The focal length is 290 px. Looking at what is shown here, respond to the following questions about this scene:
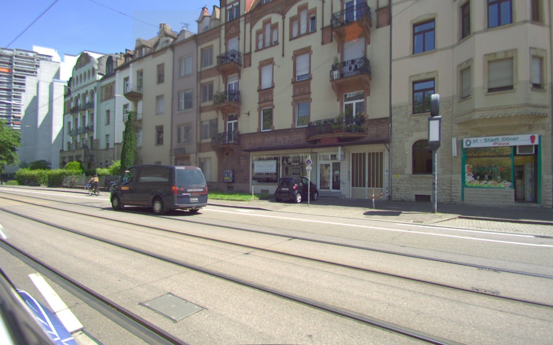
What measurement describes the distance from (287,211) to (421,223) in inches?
206

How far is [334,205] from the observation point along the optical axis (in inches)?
563

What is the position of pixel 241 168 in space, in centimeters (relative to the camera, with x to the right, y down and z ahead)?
(-270, -25, 2494)

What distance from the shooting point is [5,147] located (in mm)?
55917

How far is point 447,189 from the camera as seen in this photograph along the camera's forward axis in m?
15.8

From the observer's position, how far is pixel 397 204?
14.5 m

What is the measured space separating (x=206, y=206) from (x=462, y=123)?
1411cm

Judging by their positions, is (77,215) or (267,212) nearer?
(77,215)

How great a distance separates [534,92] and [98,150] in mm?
47670

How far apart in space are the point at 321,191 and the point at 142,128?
24999 mm

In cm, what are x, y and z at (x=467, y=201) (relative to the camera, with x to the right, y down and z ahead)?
(1030, 154, 1516)

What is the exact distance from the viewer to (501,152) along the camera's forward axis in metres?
17.2

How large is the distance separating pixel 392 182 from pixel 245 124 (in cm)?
1300

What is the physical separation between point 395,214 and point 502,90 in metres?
8.18

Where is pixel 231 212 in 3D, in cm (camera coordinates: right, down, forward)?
(-156, 154, 1110)

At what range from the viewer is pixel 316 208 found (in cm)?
1363

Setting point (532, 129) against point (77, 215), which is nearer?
point (77, 215)

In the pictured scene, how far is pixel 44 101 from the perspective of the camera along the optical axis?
200 feet

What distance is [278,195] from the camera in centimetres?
1753

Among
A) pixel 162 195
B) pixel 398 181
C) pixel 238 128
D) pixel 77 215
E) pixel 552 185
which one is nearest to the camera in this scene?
pixel 77 215

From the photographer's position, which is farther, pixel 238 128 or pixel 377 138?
pixel 238 128

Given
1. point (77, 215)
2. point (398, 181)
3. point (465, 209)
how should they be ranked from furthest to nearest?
1. point (398, 181)
2. point (465, 209)
3. point (77, 215)

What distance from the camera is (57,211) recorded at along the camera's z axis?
386 inches
